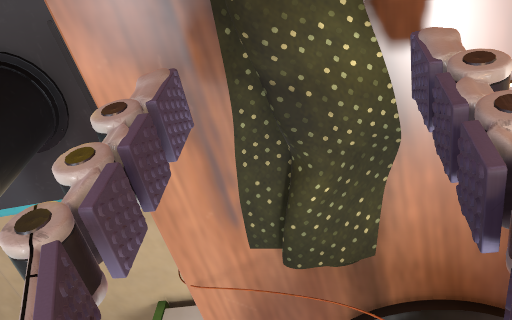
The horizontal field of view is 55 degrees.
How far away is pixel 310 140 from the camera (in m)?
0.181

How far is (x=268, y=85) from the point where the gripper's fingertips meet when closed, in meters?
0.027

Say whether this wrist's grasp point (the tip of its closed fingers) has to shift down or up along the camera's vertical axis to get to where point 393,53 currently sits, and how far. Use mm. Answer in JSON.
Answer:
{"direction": "up", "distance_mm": 21}

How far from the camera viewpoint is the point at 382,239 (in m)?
0.227

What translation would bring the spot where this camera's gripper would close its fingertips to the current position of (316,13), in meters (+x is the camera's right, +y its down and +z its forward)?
(0.009, -0.031, 0.012)

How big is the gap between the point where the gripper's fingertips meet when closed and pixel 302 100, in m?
0.026

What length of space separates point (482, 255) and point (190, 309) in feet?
4.279

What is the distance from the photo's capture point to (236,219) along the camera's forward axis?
228 mm

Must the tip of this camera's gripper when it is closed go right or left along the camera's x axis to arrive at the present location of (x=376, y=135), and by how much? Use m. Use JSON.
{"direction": "right", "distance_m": 0.035}

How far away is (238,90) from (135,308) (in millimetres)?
1471

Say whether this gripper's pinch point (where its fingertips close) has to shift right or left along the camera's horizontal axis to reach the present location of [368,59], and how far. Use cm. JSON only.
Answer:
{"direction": "right", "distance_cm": 2.8}

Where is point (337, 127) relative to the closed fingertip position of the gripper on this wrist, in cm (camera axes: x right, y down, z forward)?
(1.9, 0.5, 3.1)

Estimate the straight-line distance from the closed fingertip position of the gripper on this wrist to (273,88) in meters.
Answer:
0.026

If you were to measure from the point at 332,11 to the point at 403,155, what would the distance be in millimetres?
71

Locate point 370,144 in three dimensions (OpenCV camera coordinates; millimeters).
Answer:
(44, -6, 189)

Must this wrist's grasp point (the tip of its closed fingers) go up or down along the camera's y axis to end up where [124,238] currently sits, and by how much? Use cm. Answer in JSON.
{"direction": "down", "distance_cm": 3.6}

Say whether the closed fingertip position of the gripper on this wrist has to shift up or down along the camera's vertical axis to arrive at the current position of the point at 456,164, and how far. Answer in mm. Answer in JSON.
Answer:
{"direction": "down", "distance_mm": 18}

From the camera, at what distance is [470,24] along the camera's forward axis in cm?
16.7

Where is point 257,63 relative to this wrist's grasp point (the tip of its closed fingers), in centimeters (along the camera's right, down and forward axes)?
(-1.0, -1.7, 2.2)

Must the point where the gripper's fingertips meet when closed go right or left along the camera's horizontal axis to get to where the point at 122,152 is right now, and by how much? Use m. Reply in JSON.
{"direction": "left", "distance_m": 0.045}
